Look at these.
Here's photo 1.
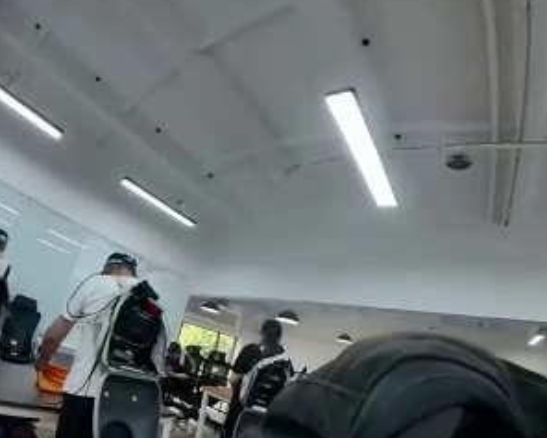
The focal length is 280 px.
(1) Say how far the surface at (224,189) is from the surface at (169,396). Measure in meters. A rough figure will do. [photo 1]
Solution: 3.4 m
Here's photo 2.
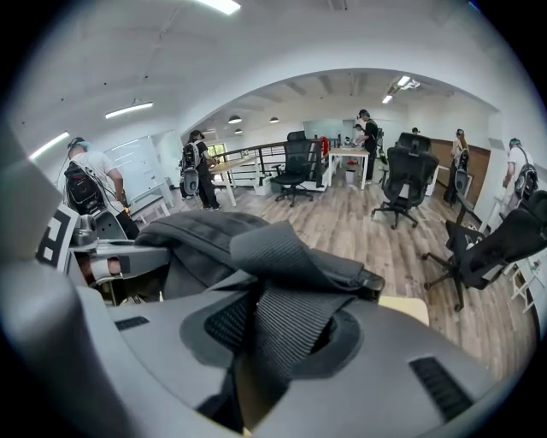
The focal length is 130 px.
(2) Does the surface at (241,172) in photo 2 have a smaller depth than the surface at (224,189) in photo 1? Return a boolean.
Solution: true
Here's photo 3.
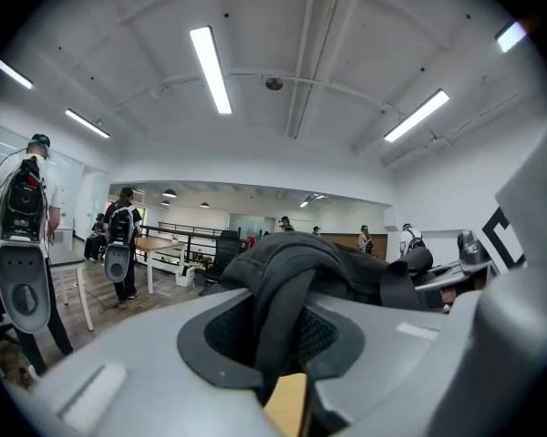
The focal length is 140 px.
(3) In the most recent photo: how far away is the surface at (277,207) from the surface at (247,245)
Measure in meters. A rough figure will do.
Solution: 2.4 m
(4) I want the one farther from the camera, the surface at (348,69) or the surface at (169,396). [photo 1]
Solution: the surface at (169,396)
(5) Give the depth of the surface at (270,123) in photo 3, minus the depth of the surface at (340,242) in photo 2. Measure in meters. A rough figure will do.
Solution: 1.4 m
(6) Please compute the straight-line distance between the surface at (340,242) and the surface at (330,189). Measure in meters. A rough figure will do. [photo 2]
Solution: 1.6 m
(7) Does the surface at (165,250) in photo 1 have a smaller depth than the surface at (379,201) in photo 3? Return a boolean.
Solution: false
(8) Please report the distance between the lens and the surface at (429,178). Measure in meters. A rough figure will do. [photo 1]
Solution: 3.0 m
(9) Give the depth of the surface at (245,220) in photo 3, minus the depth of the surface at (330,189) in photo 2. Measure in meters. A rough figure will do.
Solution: 2.3 m
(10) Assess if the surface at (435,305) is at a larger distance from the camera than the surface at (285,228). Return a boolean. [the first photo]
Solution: false
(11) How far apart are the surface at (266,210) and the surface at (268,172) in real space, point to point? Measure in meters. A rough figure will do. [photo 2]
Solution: 1.1 m
